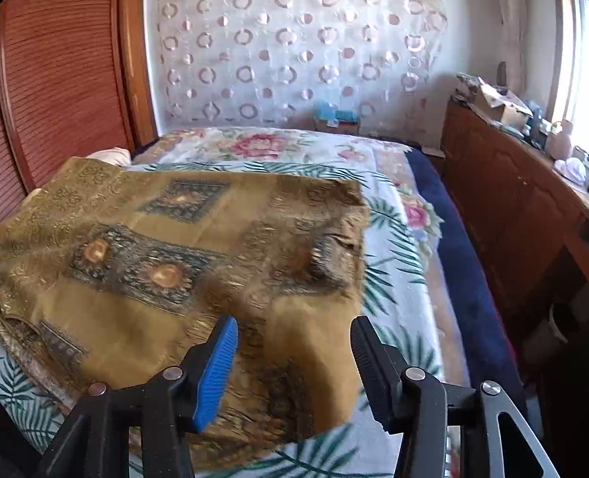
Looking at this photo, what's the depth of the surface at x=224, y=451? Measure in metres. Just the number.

0.12

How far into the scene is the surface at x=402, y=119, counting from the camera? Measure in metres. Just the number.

1.74

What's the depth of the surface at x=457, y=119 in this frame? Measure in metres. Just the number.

1.48

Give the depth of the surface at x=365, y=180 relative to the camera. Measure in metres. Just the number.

0.38

